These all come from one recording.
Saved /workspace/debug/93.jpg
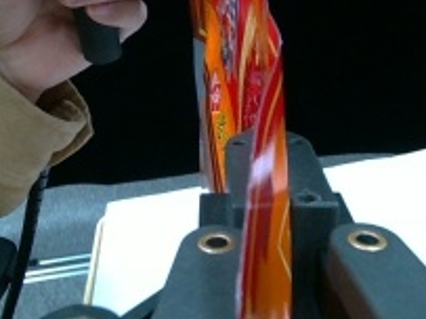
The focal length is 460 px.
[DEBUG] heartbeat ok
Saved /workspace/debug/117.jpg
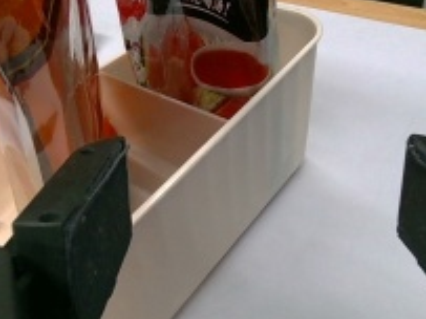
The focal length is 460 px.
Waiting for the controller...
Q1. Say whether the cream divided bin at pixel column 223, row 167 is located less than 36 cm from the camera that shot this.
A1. yes

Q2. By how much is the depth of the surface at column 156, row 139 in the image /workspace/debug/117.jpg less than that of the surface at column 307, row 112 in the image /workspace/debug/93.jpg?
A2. 101.1 cm

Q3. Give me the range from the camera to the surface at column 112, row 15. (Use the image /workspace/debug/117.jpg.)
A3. roughly 47.4 cm

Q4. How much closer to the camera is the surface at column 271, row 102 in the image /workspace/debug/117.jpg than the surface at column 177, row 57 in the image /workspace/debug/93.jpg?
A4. 94.8 cm

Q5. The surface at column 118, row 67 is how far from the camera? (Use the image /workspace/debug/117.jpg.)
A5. roughly 31.0 cm

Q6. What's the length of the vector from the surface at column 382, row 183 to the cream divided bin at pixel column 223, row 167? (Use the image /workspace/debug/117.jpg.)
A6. roughly 12.3 cm

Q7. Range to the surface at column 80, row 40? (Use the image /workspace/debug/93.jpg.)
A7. roughly 27.6 cm

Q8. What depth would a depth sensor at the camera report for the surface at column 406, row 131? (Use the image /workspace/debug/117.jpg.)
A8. roughly 29.9 cm

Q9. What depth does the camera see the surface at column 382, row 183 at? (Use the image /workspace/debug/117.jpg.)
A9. roughly 27.0 cm

